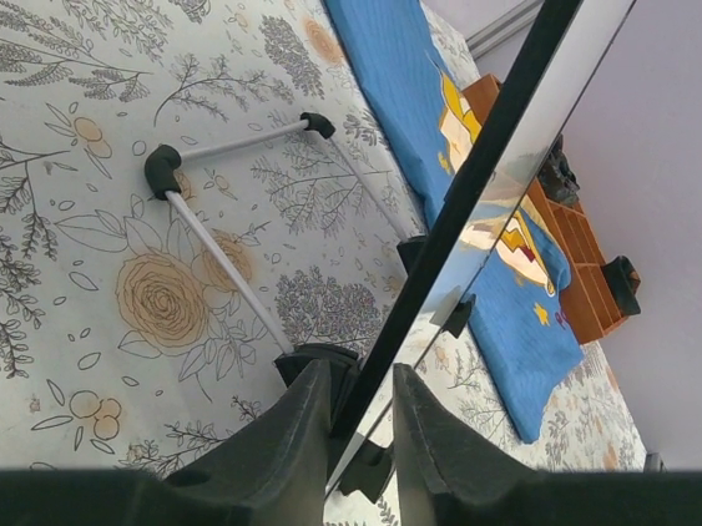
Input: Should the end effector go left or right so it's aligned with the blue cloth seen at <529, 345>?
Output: Right
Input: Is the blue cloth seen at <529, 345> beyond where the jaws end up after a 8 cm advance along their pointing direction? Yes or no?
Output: Yes
